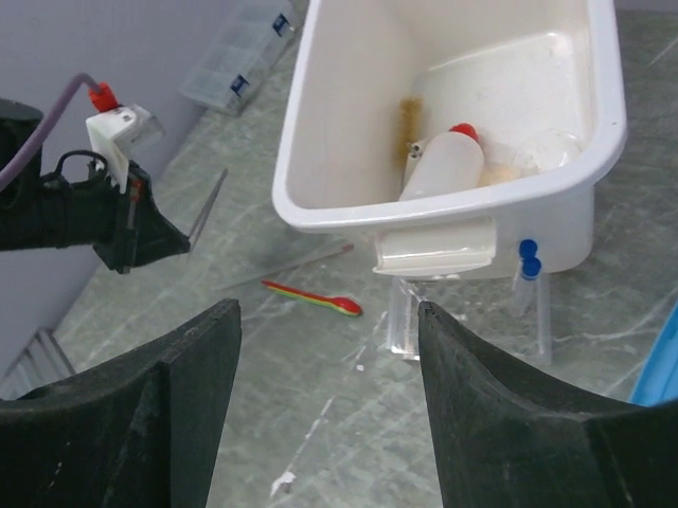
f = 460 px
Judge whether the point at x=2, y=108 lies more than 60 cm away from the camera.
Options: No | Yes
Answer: No
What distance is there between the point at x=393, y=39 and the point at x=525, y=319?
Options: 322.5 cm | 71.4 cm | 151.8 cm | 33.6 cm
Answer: 33.6 cm
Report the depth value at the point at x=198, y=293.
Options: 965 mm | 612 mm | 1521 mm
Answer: 612 mm
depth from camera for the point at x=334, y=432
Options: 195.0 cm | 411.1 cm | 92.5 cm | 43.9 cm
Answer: 43.9 cm
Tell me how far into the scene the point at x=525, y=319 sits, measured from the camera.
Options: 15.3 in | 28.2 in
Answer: 15.3 in
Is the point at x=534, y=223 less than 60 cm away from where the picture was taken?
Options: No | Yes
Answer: Yes
